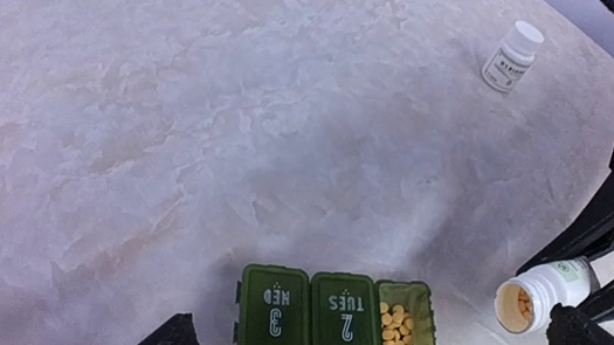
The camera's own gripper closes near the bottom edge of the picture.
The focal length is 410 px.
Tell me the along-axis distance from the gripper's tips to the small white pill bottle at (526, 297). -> approx. 3.7 centimetres
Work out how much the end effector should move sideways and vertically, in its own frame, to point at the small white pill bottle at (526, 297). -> 5.9 centimetres right; 3.1 centimetres down
